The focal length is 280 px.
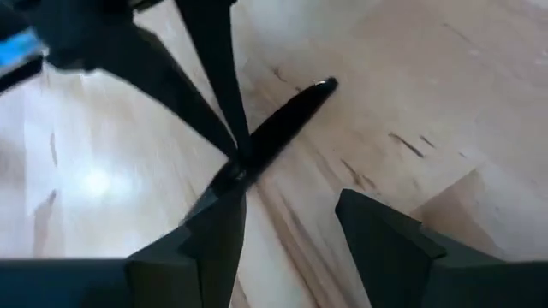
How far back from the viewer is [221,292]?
0.07 meters

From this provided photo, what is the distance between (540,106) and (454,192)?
4.3 centimetres

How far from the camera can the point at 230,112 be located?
0.401 ft

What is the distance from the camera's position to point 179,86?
0.358ft

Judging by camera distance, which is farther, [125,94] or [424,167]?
[125,94]

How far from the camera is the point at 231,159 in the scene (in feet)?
0.46

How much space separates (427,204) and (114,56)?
4.96 inches

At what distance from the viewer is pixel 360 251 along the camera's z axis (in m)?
0.09

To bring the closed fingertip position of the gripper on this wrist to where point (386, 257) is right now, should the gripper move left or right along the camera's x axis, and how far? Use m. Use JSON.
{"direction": "right", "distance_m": 0.020}

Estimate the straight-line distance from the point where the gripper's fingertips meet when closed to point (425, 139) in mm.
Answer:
59

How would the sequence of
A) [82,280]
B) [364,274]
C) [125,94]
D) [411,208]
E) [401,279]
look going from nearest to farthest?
1. [82,280]
2. [401,279]
3. [364,274]
4. [411,208]
5. [125,94]

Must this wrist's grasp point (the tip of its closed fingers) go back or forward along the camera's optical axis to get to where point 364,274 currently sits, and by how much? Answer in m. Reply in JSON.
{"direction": "back", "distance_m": 0.021}

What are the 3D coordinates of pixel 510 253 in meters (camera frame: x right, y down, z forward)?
(0.082, 0.034, 0.095)

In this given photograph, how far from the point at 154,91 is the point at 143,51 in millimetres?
15

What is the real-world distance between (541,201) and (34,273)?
5.37 inches

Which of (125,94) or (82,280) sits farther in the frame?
(125,94)

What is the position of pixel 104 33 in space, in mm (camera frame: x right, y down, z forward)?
(-52, -38, 86)

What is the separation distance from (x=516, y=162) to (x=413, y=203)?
0.04 m

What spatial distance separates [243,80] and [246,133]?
48mm

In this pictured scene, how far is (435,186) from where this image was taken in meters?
0.11

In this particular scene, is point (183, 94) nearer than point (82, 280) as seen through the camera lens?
No

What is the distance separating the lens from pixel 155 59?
101mm

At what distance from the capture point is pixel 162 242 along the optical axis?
0.210 ft

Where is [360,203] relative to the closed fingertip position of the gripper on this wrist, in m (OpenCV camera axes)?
(0.019, -0.003, -0.018)

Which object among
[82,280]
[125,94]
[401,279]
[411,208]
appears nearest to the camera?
[82,280]

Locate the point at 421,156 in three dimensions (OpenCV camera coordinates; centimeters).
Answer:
(6.2, 0.0, 11.4)

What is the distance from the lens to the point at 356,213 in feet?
0.30
